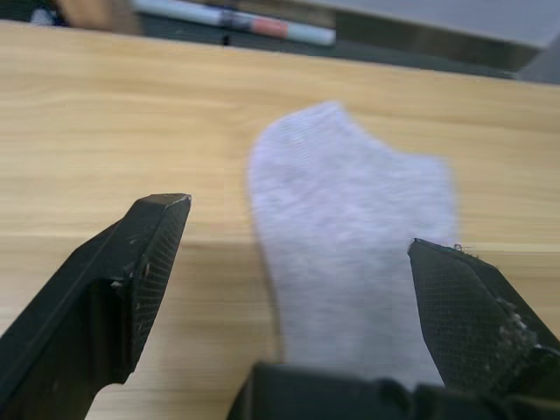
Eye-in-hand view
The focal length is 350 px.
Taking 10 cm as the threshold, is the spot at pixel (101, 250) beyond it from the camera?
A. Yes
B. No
B. No

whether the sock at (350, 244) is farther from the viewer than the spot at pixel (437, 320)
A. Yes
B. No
A. Yes

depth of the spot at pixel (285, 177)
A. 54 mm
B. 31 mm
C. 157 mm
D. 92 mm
C. 157 mm

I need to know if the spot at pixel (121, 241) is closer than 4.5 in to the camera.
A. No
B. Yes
B. Yes

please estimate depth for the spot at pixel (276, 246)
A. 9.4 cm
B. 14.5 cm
B. 14.5 cm

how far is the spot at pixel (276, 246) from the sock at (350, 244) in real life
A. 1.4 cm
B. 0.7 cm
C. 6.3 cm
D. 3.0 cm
D. 3.0 cm

